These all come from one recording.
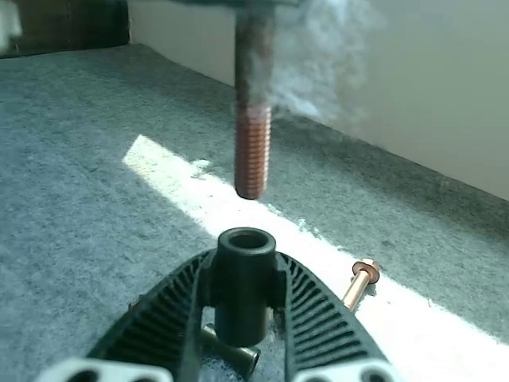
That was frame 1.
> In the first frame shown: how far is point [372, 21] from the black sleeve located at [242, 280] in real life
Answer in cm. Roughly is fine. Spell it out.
thirty-nine centimetres
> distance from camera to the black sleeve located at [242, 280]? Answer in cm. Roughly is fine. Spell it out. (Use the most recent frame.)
twelve centimetres
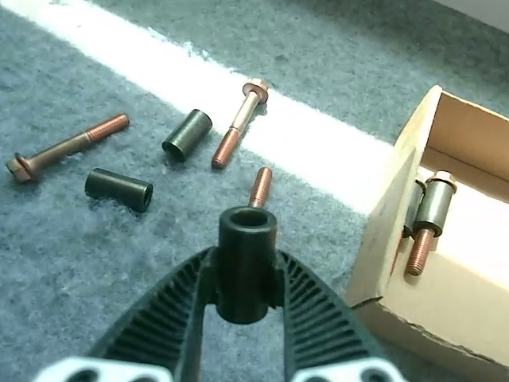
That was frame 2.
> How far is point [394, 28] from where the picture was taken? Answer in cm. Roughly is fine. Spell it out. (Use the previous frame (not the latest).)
thirty-nine centimetres
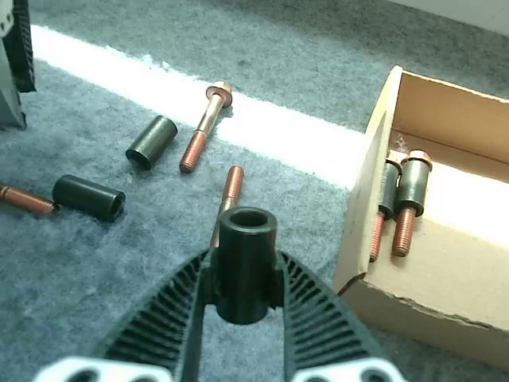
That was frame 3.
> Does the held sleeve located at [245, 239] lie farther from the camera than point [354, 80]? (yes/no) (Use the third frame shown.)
no
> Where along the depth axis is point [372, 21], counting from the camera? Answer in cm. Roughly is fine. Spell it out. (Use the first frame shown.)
forty-one centimetres
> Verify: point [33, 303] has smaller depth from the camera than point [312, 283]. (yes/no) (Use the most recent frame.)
no
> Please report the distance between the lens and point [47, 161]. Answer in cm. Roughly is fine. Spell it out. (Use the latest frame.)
twenty-two centimetres
